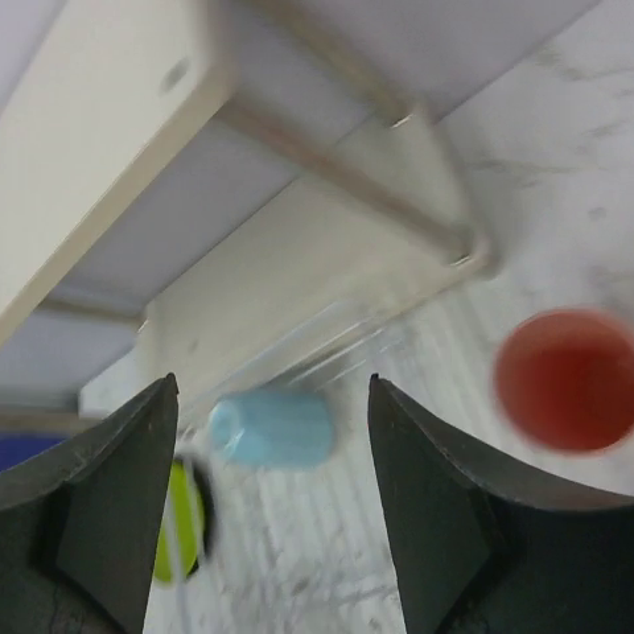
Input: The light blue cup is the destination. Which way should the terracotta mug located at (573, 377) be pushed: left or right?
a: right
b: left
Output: b
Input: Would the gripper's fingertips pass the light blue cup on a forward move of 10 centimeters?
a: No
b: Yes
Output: a
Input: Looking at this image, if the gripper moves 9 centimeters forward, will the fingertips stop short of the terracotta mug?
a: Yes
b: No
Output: a
